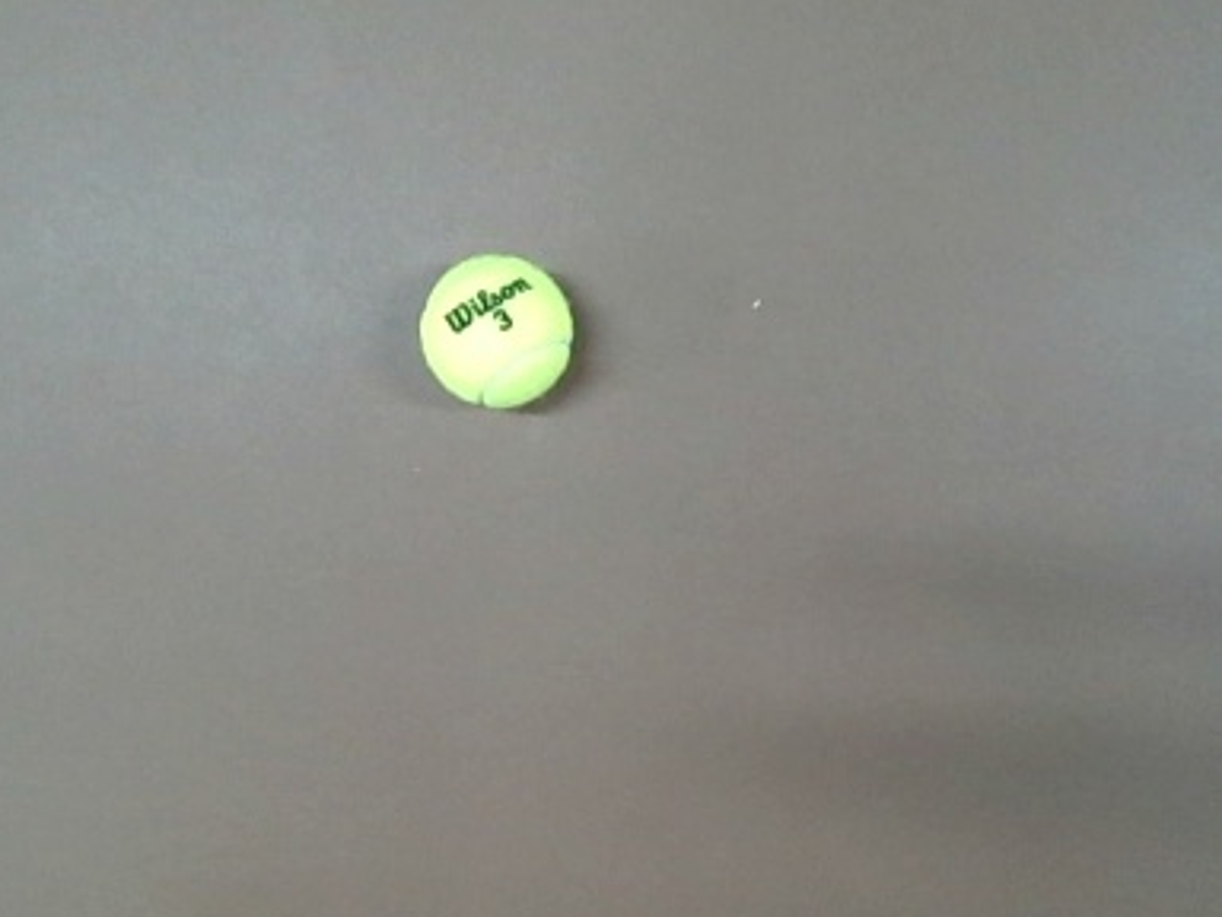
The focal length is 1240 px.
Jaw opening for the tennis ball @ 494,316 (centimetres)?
6.6 centimetres.
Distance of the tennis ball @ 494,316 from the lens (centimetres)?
53.9 centimetres.
